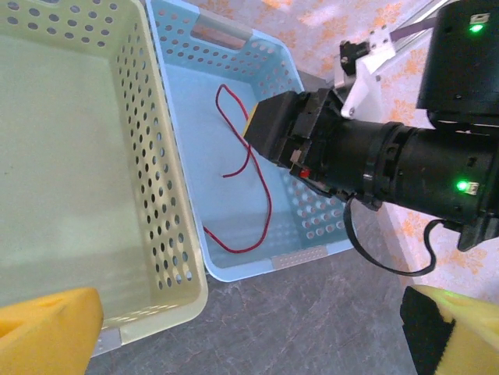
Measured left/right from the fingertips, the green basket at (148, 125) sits 3.6 inches to the left.
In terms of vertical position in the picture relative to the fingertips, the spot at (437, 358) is further down.
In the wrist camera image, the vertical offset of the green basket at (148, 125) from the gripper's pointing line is 0.1 inches up.
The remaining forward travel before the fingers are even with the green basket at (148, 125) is 8.0 inches.
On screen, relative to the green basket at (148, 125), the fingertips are lower.
